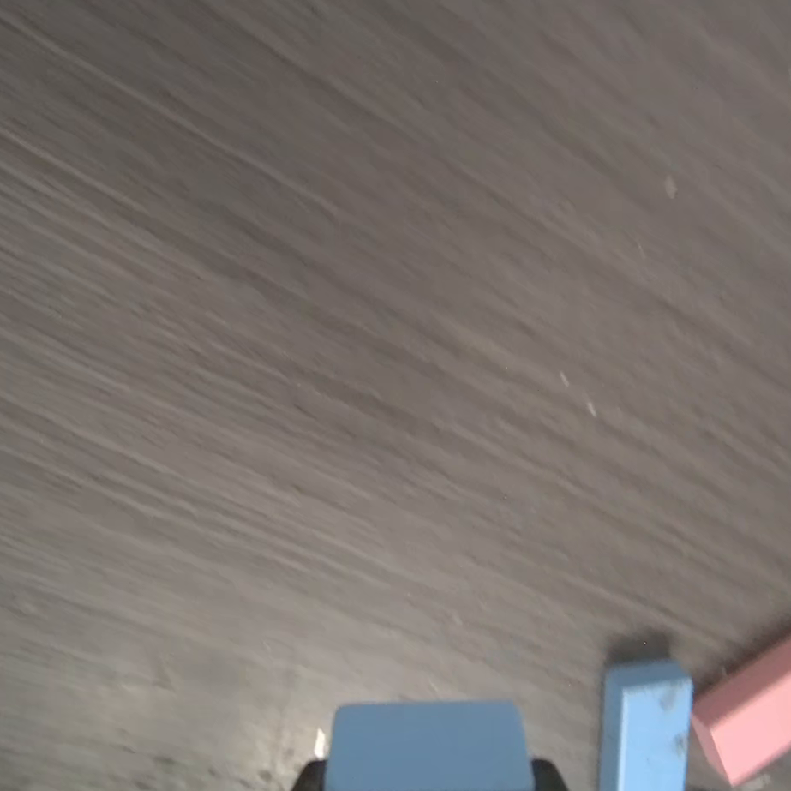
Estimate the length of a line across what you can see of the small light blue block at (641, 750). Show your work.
Actual size ≈ 3.2 cm
Endpoints: (601, 748), (687, 753)
Apparent size = sqrt((687 - 601)^2 + (753 - 748)^2) = 86 px
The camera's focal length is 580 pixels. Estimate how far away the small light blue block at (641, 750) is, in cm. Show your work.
Depth = focal length * actual size / apparent size = 580 * 3.2 / 86 = 21.6 cm
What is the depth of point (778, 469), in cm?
21.9
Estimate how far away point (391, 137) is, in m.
0.169
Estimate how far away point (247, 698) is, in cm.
19.1
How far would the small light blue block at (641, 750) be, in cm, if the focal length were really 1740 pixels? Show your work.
Depth = focal length * actual size / apparent size = 1740 * 3.2 / 86 = 64.7 cm
